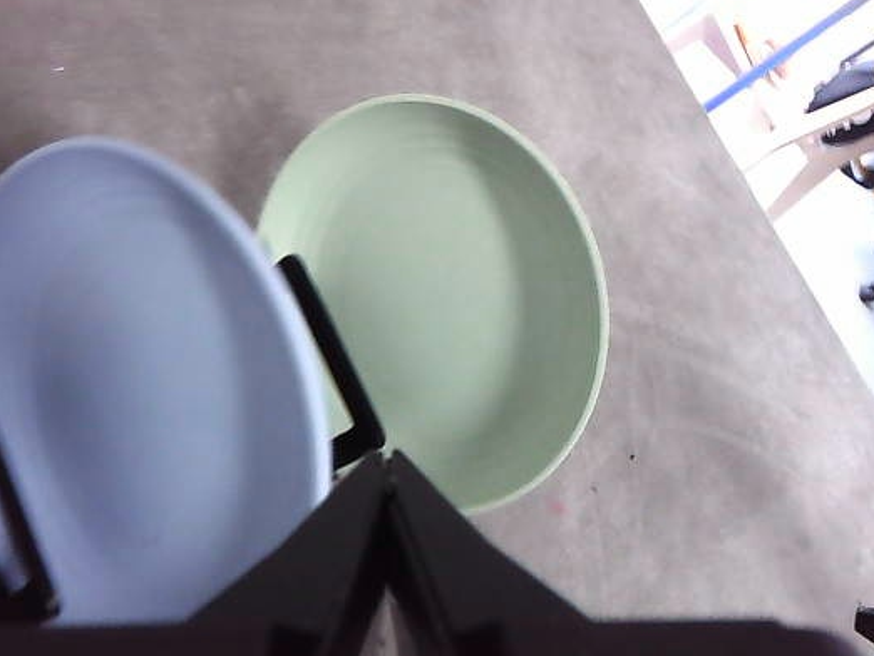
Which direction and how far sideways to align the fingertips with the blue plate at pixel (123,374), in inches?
4.1 to the left
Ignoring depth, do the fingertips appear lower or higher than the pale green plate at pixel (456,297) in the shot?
lower
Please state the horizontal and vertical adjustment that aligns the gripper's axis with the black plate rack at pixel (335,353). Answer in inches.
1.0 to the left / 3.0 down
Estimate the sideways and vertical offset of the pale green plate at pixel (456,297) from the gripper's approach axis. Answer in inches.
1.4 to the right / 1.9 down
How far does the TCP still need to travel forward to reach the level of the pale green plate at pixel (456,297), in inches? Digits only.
9.8
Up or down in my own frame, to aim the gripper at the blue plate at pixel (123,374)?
down
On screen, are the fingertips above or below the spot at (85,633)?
above
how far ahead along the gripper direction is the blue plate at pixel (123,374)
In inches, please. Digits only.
6.7
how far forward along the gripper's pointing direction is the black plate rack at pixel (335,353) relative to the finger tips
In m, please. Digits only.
0.246
